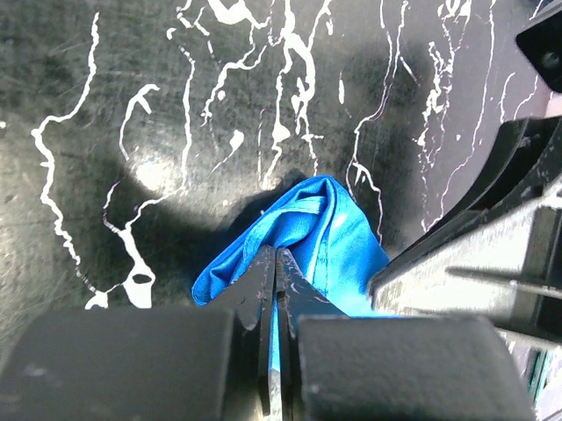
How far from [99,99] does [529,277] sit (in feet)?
0.601

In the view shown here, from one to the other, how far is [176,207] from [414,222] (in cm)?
14.6

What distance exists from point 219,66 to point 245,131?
26 mm

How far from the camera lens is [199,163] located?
13.3cm

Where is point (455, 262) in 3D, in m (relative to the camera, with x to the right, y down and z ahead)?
(0.074, 0.021, 0.146)

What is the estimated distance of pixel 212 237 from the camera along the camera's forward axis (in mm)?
142

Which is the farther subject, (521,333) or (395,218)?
(395,218)

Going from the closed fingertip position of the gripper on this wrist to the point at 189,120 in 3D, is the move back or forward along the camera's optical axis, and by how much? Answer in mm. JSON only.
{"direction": "back", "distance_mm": 21}

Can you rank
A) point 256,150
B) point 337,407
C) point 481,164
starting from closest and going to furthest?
1. point 337,407
2. point 256,150
3. point 481,164

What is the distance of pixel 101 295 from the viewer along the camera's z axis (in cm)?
12.3

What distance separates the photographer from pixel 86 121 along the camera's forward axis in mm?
111

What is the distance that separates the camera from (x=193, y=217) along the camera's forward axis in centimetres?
13.6

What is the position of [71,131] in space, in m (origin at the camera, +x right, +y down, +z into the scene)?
(-0.068, -0.027, 0.109)

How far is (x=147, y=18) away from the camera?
115mm

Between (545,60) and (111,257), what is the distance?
0.226 meters

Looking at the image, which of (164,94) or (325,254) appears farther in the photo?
(325,254)

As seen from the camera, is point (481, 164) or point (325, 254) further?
point (481, 164)

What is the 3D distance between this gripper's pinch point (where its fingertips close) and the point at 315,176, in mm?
41

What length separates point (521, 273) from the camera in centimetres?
14.7

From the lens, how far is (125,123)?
4.61 inches

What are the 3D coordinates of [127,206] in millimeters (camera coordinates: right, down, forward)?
(-55, -3, 122)

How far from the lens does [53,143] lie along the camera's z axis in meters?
0.107

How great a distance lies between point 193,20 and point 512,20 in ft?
0.731

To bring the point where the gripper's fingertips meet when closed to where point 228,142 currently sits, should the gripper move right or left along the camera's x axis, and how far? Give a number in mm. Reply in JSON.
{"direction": "left", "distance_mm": 20}

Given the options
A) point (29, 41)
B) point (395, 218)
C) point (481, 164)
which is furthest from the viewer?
point (481, 164)

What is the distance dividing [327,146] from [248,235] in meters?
0.059

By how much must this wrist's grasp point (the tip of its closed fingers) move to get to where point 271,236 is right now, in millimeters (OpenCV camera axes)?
(-3, -9, 0)
